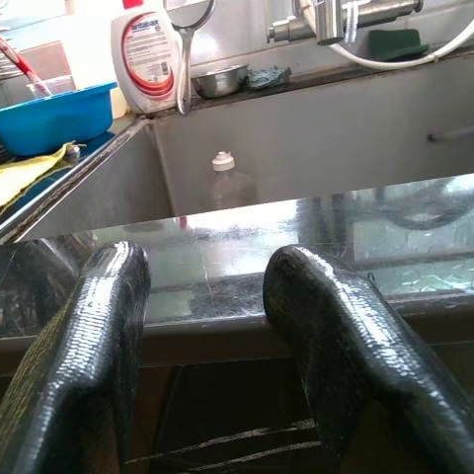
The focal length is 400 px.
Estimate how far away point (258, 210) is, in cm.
17.7
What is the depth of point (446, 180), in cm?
16.3
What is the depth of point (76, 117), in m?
0.44
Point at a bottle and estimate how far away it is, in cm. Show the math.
Position in the image: (144, 39)
Endpoints: (113, 56), (180, 56)
Size in pixels = 180 − 113 = 67 px
Real size ≈ 9.2 cm
Depth = focal length × real size / size in pixels = 400 × 9.2 / 67 = 54.9 cm
